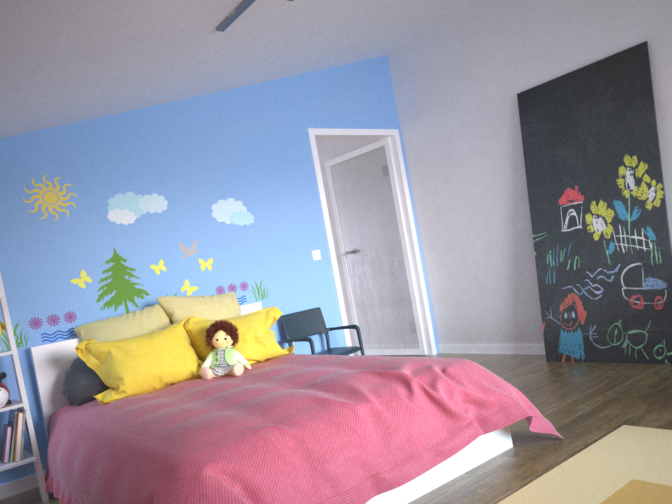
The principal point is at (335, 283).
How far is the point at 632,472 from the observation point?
2.16 metres

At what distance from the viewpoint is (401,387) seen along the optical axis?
7.88ft

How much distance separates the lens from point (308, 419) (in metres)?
2.13

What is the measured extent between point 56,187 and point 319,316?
208 centimetres

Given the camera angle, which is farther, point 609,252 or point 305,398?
point 609,252

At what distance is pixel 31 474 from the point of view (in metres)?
3.37

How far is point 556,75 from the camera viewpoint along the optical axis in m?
4.16

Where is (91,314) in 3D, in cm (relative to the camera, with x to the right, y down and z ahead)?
(-153, 19, 365)

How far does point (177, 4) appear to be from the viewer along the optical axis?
245 centimetres

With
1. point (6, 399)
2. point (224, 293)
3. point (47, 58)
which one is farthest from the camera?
point (224, 293)

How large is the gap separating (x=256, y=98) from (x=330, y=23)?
3.52 feet

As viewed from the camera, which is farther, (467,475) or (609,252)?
(609,252)

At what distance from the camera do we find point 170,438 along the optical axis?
2.11m

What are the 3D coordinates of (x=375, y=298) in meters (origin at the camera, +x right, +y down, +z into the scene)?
(0.39, 0.15, 5.86)

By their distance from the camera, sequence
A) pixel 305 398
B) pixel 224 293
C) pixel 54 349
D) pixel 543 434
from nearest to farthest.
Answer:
pixel 305 398, pixel 543 434, pixel 54 349, pixel 224 293

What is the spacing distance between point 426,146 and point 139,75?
2748 mm

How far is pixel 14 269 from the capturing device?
341cm

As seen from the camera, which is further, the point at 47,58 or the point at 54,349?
the point at 54,349

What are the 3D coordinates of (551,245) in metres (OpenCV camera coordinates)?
(1.57, -0.28, 4.23)

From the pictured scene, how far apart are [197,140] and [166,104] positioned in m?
0.32

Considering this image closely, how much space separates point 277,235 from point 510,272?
1.90 meters

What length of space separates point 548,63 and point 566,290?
1640 millimetres

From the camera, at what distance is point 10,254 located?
11.2 ft
